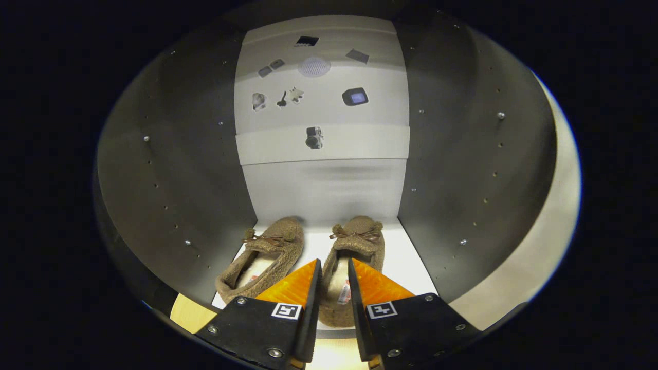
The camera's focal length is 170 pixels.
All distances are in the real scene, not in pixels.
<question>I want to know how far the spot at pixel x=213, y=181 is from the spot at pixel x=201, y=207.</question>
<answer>5.7 cm</answer>
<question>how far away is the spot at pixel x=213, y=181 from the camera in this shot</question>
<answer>22.3 cm</answer>
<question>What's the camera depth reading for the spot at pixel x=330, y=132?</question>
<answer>28.1 cm</answer>
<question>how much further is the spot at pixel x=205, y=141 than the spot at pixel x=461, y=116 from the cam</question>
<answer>6.4 cm</answer>
